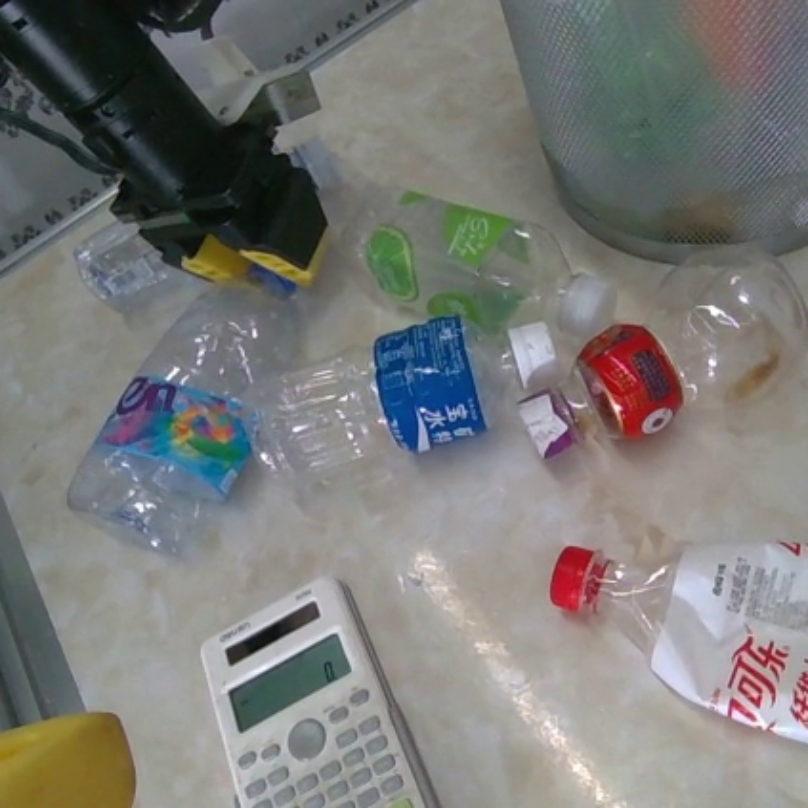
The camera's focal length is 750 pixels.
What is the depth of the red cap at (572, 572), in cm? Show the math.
Actual size ≈ 2.9 cm
Edges: (562, 611), (580, 548)
Size in the image = √((580 - 562)² + (611 - 548)²) = 66 px
Distance from the camera = focal length · actual size / size in the image = 750 · 2.9 / 66 = 33.0 cm
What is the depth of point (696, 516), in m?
0.36
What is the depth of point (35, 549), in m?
0.45
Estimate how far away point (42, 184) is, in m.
0.65
